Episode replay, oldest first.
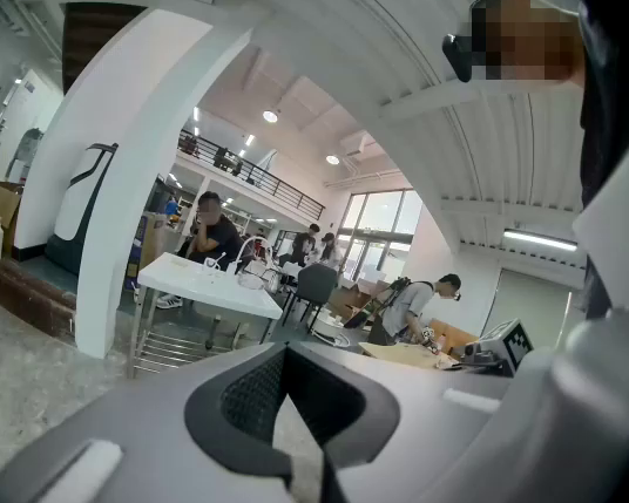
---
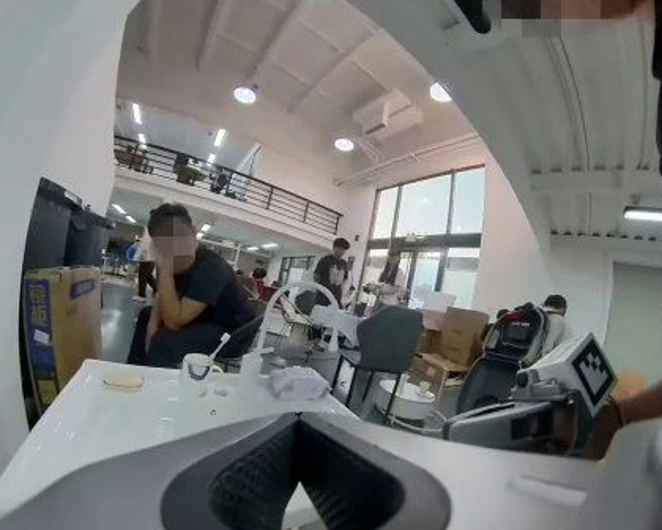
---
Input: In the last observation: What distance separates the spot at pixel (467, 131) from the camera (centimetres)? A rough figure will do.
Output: 470 cm.
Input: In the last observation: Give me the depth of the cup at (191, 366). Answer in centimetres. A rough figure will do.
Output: 48 cm.
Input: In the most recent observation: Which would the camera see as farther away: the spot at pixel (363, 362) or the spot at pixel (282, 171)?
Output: The spot at pixel (282, 171).
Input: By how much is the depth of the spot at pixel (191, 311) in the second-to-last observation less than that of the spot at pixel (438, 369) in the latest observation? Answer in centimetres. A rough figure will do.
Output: 148 cm.
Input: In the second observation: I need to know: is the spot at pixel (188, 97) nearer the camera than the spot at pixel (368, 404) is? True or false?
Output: False.
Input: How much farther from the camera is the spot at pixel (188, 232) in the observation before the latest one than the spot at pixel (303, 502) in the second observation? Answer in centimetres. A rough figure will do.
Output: 495 cm.
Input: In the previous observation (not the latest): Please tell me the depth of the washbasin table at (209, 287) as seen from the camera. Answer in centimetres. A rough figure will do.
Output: 77 cm.
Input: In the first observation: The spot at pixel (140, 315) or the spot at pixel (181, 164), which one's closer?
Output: The spot at pixel (140, 315).
